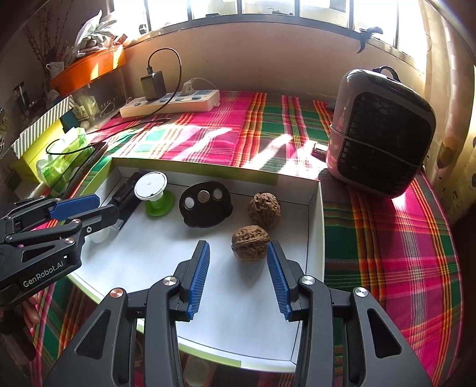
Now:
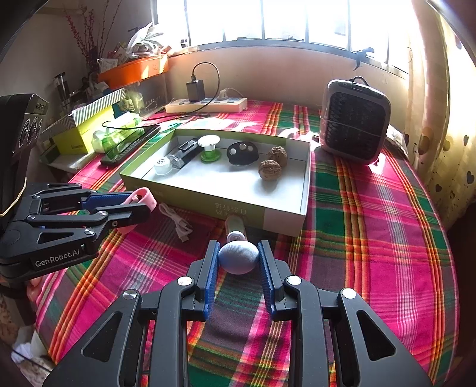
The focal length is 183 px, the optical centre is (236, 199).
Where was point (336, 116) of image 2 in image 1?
[359, 131]
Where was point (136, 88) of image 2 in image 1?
[86, 91]
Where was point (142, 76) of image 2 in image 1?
[91, 76]
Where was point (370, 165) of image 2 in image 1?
[394, 198]
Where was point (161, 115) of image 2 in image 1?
[115, 122]
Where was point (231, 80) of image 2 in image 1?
[199, 68]
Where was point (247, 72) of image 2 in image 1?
[220, 56]
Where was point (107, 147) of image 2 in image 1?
[51, 180]
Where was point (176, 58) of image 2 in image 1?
[135, 48]
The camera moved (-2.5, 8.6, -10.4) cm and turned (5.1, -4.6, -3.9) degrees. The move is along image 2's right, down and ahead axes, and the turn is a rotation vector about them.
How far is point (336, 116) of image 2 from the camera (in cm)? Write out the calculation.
Match in image 1: (359, 131)
Lens distortion: too large to triangulate
Estimated depth: about 23.4 cm
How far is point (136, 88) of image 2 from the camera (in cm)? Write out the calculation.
Match in image 1: (86, 91)
Lens distortion: too large to triangulate
Estimated depth: about 47.2 cm
